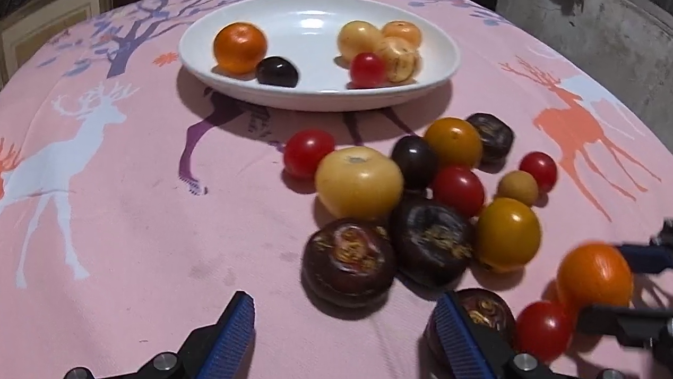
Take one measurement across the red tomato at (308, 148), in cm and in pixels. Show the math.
Actual size: about 3.1 cm
Edge pixels: (289, 174), (322, 130)
Size in pixels = sqrt((322 - 289)^2 + (174 - 130)^2) = 55 px
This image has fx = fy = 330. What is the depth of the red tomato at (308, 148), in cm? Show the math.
Depth = focal length * actual size / size in pixels = 330 * 3.1 / 55 = 18.6 cm
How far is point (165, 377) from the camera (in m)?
0.066
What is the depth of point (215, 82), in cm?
19.3
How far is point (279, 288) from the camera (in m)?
0.145
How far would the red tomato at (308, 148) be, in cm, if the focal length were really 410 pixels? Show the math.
Depth = focal length * actual size / size in pixels = 410 * 3.1 / 55 = 23.1 cm
